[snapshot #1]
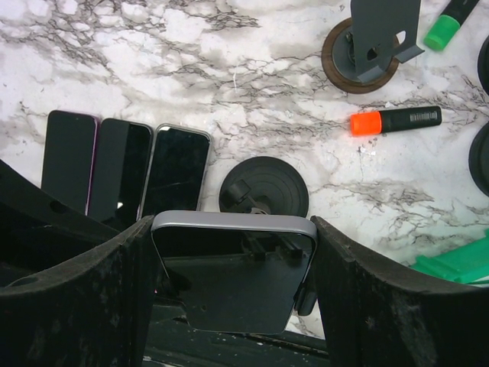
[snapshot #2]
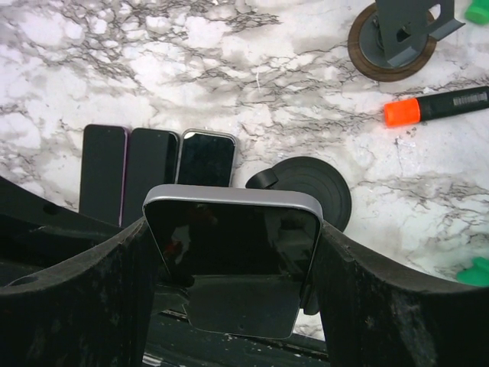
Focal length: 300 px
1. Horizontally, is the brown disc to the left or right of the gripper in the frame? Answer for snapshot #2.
right
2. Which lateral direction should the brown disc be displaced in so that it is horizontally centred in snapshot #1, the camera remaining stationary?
left
